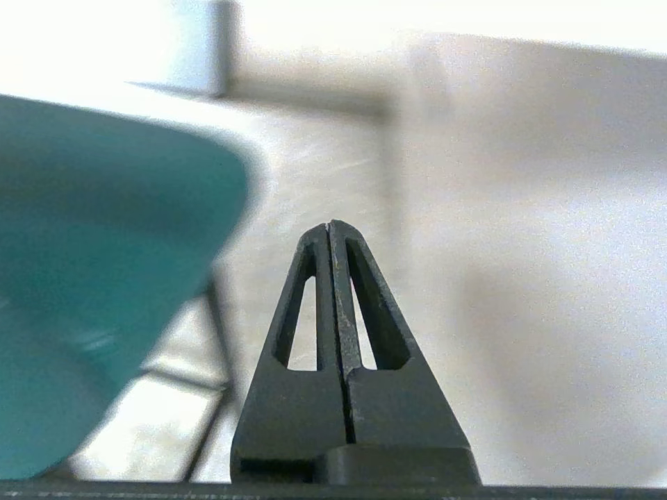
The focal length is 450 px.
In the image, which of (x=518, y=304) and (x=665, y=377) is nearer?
(x=665, y=377)

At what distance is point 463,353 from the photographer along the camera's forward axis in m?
0.647

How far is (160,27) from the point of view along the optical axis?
5.702ft

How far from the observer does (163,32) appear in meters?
1.749

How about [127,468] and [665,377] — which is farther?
[127,468]

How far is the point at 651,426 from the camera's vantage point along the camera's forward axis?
0.301m

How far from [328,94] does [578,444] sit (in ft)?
5.957

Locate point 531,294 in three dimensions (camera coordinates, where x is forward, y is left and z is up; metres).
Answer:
(0.478, -0.201, -0.046)

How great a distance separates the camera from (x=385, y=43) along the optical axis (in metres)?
1.821

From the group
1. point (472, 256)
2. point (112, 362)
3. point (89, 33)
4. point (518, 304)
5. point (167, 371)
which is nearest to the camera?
point (112, 362)

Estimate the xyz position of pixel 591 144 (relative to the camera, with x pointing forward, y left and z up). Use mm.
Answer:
(412, -225, 93)

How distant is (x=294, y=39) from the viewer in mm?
1840

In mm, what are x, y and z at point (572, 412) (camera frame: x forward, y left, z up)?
(381, -194, -132)

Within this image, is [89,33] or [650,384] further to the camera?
[89,33]

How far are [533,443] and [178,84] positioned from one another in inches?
75.11

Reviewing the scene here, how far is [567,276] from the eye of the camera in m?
0.418

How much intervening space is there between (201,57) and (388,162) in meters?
0.891

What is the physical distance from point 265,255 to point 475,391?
0.765 metres

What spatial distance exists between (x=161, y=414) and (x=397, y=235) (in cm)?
83.7

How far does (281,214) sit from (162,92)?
0.981 meters

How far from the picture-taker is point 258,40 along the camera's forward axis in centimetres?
185.0

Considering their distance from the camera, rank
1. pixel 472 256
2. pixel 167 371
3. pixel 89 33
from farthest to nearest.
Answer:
pixel 89 33 → pixel 167 371 → pixel 472 256

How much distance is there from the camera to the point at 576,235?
41.5 centimetres
